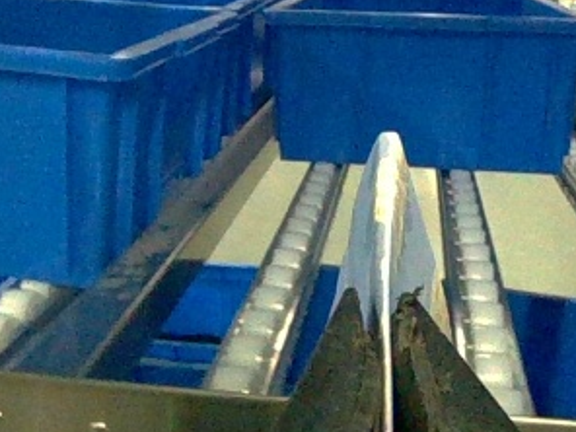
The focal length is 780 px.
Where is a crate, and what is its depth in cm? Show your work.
Position in the image: (349, 39)
Opposite edges: (266, 70), (575, 86)
Size in the image = √((575 − 266)² + (86 − 70)²) = 309 px
True size ≈ 32.6 cm
Depth = focal length × true size / size in the image = 780 × 32.6 / 309 = 82.3 cm
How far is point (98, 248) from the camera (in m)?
0.544
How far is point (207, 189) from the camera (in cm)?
70.8
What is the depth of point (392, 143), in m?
0.128
